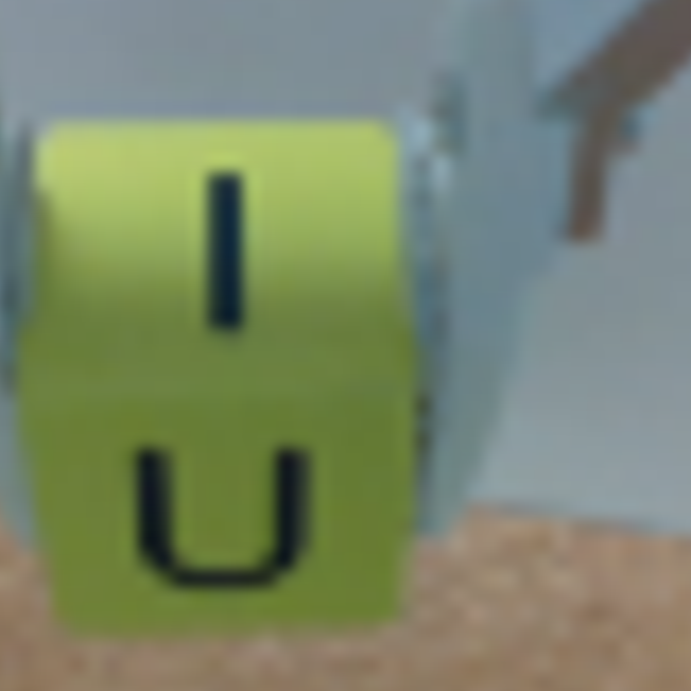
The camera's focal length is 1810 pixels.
Q1. How far into the scene is the spot at pixel (457, 647), counting from the camera? (Unit: cm)
A1. 46.6 centimeters.

Q2. Is the spot at pixel (112, 682) out past 27 centimeters from the camera? (yes/no)
A2. Yes.

Q3. If I'm looking through this camera, how far away is the spot at pixel (561, 457)? (Unit: cm)
A3. 49.7 centimeters.

Q4. How much distance separates the camera from the spot at pixel (665, 233)? (Unit: cm)
A4. 45.7 centimeters.

Q5. Tell me the distance from the viewpoint to the spot at pixel (95, 77). (Unit: cm)
A5. 46.1 centimeters.

Q6. Can you tell how far the spot at pixel (613, 302) is from the camera? (Unit: cm)
A6. 46.9 centimeters.

